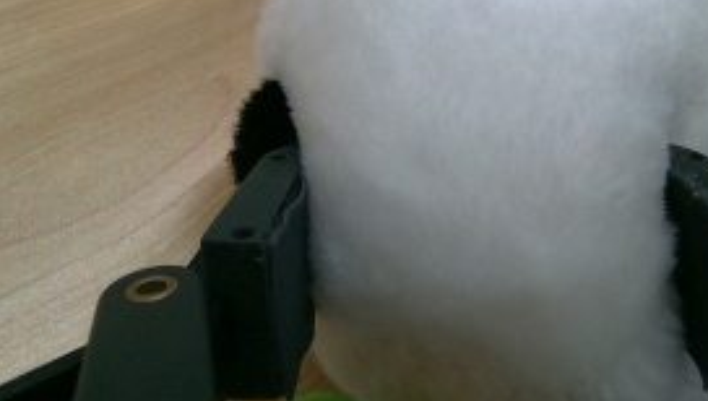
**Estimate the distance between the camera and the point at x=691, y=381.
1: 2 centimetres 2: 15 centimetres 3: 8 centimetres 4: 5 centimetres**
3

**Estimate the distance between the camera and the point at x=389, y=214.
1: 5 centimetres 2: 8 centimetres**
2

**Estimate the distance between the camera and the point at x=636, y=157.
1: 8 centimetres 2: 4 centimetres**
1

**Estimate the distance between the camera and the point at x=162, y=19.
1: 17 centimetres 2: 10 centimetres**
1

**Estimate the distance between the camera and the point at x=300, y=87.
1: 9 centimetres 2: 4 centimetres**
1

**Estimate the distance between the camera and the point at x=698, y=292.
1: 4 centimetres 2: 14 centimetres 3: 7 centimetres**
3

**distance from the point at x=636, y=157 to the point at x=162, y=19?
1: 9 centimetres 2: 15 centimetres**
2

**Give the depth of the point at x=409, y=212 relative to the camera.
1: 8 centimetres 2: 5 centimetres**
1

